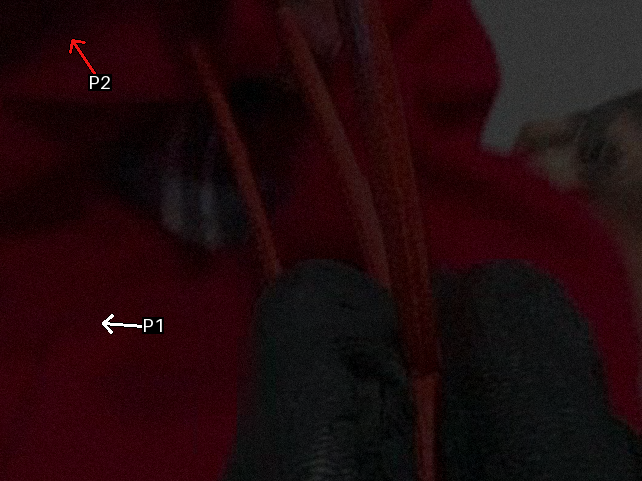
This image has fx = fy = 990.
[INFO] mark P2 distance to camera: 263 millimeters
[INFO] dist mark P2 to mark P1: 78 millimeters
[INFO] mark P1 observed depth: 281 millimeters
